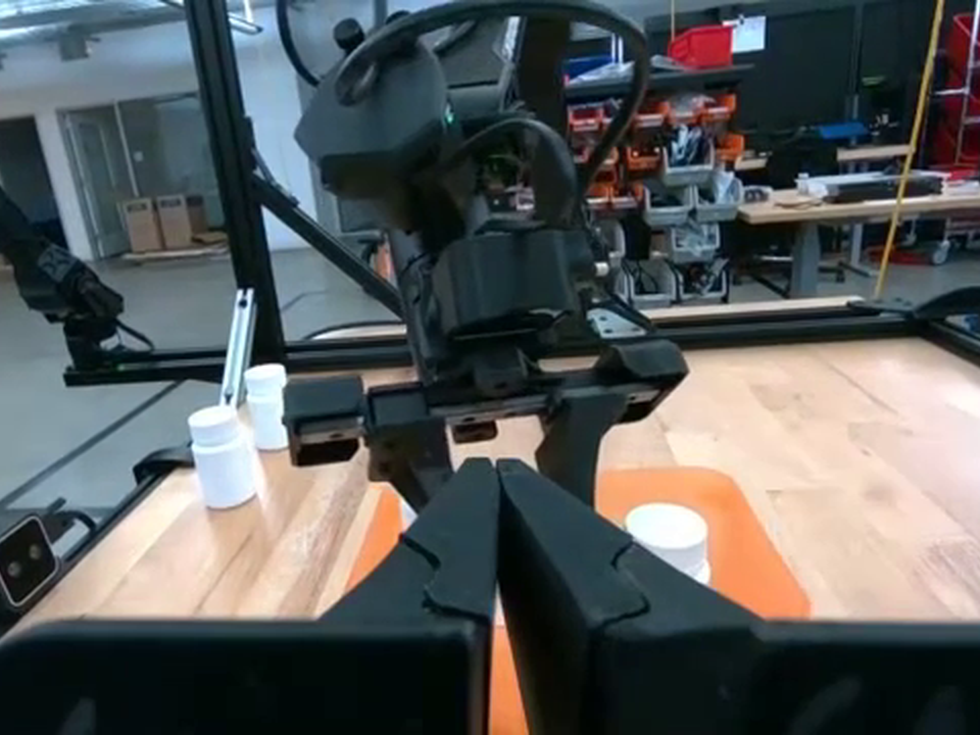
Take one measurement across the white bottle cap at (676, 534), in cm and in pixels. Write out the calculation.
Physical size ≈ 3.7 cm
Edge pixels: (634, 509), (707, 553)
Apparent size = √((707 − 634)² + (553 − 509)²) = 85 px
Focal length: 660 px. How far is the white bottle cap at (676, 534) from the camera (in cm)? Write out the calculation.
Distance from the camera = focal length × physical size ÷ apparent size = 660 × 3.7 ÷ 85 = 28.7 cm
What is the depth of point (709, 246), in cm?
232.3
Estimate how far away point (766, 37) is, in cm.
353.1
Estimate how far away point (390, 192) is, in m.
0.275
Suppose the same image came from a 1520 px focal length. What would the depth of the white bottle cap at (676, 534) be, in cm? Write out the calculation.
Distance from the camera = focal length × physical size ÷ apparent size = 1520 × 3.7 ÷ 85 = 66.2 cm
